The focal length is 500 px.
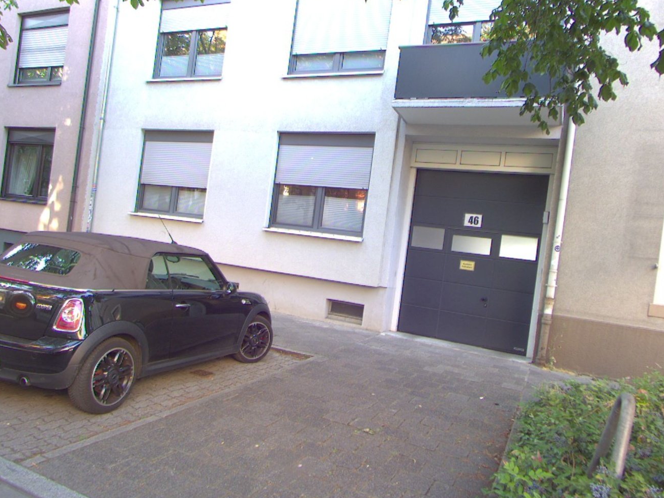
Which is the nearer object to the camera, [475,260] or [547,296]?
[547,296]

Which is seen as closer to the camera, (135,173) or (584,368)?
(584,368)

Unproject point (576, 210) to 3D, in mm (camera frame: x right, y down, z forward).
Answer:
(3832, -578, 7851)

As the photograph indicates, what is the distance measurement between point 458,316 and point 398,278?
1.30 m

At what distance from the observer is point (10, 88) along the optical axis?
45.7 feet

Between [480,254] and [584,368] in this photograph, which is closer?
[584,368]

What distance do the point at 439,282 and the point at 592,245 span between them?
8.62 ft

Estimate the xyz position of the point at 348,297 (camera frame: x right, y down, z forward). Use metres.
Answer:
(0.32, 0.88, 9.43)

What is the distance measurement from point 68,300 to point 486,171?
23.5 ft

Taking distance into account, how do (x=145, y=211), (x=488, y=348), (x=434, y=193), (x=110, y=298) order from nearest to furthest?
(x=110, y=298), (x=488, y=348), (x=434, y=193), (x=145, y=211)

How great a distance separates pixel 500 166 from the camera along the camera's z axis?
877 centimetres

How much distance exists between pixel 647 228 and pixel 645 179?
71 centimetres

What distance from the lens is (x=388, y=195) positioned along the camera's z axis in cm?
907

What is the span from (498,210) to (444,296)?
1.76 metres

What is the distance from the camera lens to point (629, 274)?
24.5ft

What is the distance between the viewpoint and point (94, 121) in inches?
487

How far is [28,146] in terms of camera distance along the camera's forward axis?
13792mm

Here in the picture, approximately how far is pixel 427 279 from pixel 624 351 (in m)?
3.37

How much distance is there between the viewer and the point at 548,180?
8.63m

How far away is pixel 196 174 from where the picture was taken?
11.1 meters

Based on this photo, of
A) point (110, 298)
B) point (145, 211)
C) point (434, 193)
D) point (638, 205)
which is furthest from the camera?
point (145, 211)

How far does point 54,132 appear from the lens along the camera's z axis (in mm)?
12910

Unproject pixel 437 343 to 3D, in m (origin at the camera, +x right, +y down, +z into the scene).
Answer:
(1.89, 1.61, 8.88)
